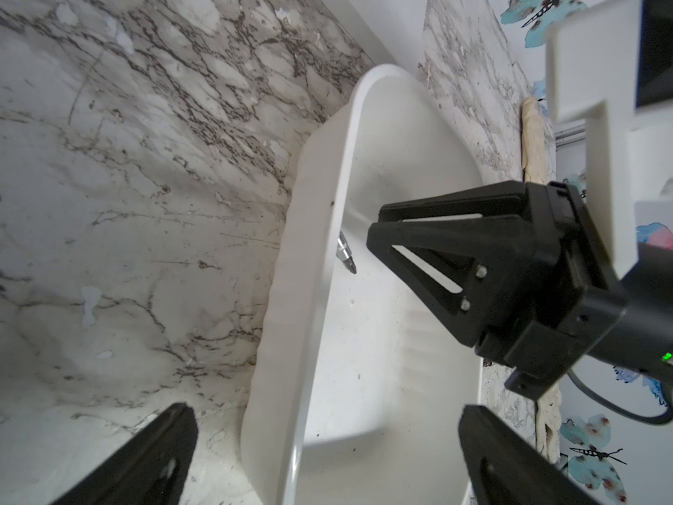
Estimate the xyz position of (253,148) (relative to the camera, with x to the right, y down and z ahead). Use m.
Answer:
(-0.049, -0.058, 0.167)

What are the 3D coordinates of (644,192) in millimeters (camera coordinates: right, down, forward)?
(107, -19, 103)

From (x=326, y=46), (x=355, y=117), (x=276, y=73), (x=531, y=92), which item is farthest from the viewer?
(x=531, y=92)

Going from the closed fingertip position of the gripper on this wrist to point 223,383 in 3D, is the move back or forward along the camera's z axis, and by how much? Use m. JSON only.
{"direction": "forward", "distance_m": 0.052}

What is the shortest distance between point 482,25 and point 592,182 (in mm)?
461

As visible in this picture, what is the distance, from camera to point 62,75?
0.111 m

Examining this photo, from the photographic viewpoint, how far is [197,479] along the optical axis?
13.4 cm

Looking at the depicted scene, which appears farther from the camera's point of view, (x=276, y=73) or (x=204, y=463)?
(x=276, y=73)

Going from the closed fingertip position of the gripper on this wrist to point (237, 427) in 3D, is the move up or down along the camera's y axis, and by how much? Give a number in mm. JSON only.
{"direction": "down", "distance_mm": 37}

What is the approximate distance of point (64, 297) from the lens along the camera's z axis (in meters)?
0.107

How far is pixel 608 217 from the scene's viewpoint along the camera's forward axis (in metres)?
0.105

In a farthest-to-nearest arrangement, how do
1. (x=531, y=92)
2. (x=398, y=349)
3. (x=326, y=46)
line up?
1. (x=531, y=92)
2. (x=398, y=349)
3. (x=326, y=46)

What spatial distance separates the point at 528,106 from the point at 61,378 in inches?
27.57

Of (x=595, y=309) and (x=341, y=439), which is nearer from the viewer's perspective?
(x=595, y=309)

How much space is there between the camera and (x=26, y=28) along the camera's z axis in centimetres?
10.5

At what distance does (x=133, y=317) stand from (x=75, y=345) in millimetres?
21

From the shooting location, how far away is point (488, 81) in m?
0.442

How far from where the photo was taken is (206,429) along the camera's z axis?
0.455 ft

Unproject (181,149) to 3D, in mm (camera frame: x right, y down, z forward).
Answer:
(-78, -48, 140)

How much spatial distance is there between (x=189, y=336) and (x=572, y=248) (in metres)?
0.168

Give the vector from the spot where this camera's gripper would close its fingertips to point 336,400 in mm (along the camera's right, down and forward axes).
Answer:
(3, 46, 103)

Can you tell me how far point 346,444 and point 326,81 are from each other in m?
0.248

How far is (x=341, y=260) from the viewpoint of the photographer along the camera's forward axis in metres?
0.209

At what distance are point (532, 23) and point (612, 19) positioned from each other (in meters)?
0.600

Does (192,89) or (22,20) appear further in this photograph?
(192,89)

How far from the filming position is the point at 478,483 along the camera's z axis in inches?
3.34

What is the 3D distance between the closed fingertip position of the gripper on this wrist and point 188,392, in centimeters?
8.1
